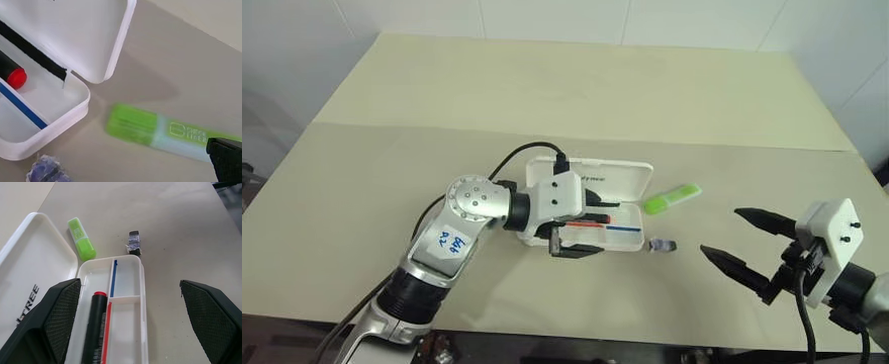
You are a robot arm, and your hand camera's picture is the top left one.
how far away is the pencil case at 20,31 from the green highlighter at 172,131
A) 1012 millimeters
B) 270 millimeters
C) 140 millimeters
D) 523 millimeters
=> C
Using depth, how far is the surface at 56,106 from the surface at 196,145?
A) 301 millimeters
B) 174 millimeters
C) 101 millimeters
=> C
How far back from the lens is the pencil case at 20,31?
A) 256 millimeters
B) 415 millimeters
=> A
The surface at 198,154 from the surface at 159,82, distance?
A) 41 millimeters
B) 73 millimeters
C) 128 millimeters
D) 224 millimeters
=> B
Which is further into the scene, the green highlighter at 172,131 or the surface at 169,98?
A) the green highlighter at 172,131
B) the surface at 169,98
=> B
